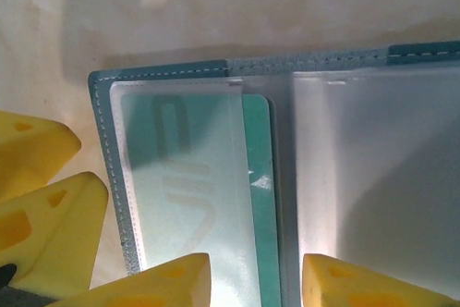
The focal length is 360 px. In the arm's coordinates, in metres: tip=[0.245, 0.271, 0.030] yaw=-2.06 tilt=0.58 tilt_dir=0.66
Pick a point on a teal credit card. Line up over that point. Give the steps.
Teal credit card: pixel (196, 153)
Spot straight below the gripper: (282, 246)
Error right in the image ~ -0.029 m
Error up in the image ~ 0.025 m
Image right, in the arm's axes = (cos(yaw), sin(yaw)) = (cos(-2.06), sin(-2.06)) = (-0.470, -0.883)
Image up, in the arm's axes = (-sin(yaw), cos(yaw)) = (0.883, -0.470)
Move = error right * image right + error up * image up = -0.029 * (-0.470, -0.883) + 0.025 * (0.883, -0.470) = (0.036, 0.014) m
Target = tip + move = (0.245, 0.271) + (0.036, 0.014) = (0.281, 0.285) m
Length of the move = sqrt(0.036**2 + 0.014**2) = 0.039 m
Lined up before moving (within 0.02 m)? 0.039 >= 0.02, so no
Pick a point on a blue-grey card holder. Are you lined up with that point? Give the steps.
Blue-grey card holder: pixel (407, 151)
Spot straight below the gripper: (282, 246)
Error right in the image ~ 0.032 m
Error up in the image ~ 0.034 m
Image right, in the arm's axes = (cos(yaw), sin(yaw)) = (cos(-2.06), sin(-2.06)) = (-0.470, -0.883)
Image up, in the arm's axes = (-sin(yaw), cos(yaw)) = (0.883, -0.470)
Move = error right * image right + error up * image up = 0.032 * (-0.470, -0.883) + 0.034 * (0.883, -0.470) = (0.015, -0.044) m
Target = tip + move = (0.245, 0.271) + (0.015, -0.044) = (0.260, 0.227) m
Length of the move = sqrt(0.015**2 + (-0.044)**2) = 0.046 m
Lined up (within 0.02 m)? 0.046 >= 0.02, so no
